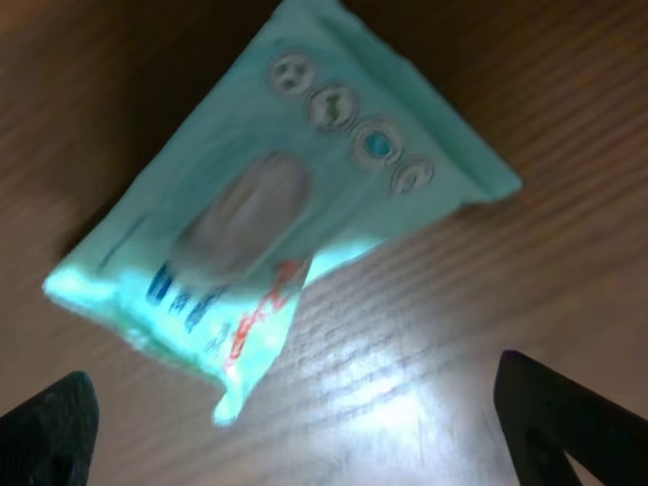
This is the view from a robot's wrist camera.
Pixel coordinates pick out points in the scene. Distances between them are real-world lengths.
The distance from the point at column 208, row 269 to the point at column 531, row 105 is 11.3 centimeters.
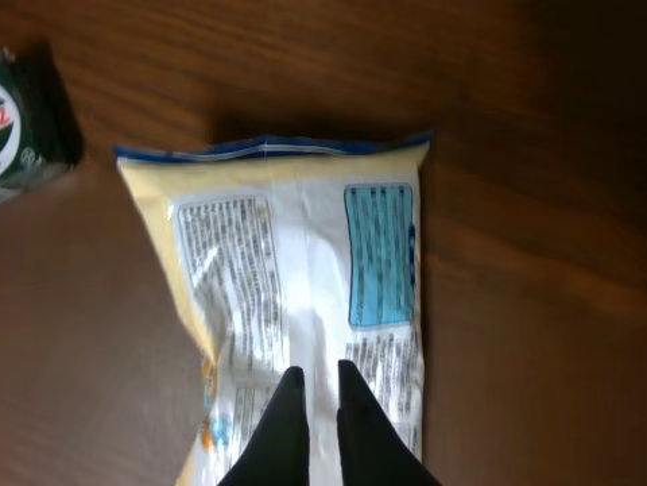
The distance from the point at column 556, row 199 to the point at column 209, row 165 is 16.4 centimeters.
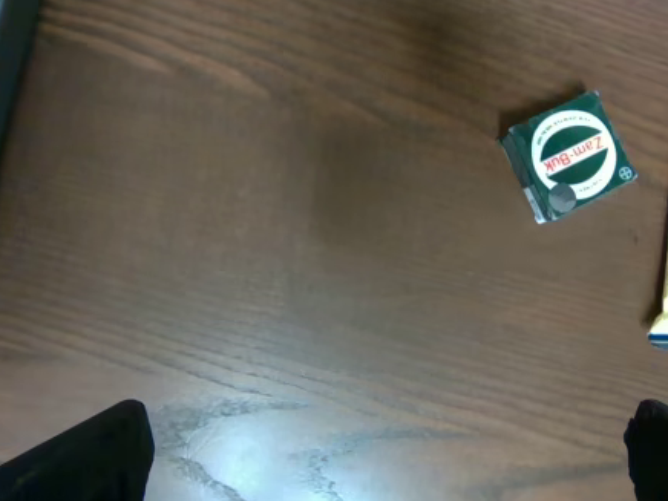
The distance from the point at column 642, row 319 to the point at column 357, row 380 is 19.3 centimeters.
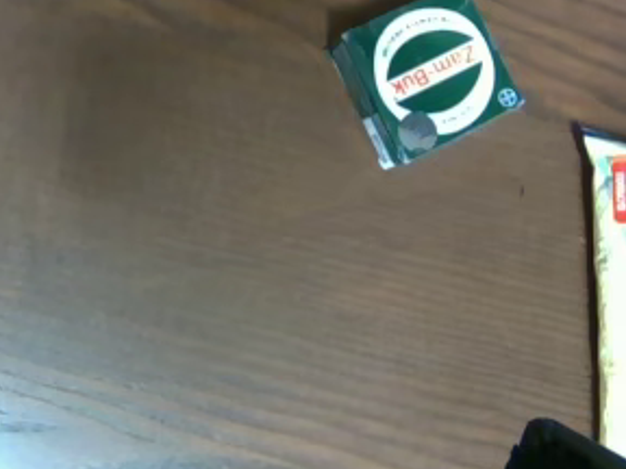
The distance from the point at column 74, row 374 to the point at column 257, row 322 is 8.3 centimeters.
